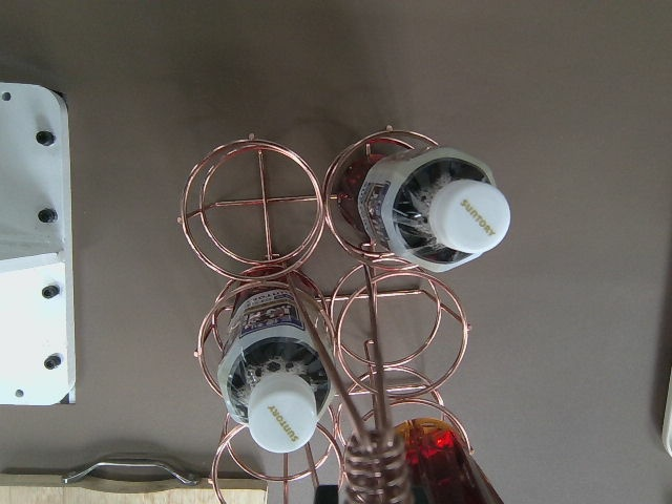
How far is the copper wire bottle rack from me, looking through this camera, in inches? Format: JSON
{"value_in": 6.7}
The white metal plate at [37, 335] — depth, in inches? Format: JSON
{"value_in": 15.8}
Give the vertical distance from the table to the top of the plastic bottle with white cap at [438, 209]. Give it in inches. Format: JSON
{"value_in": 8.4}
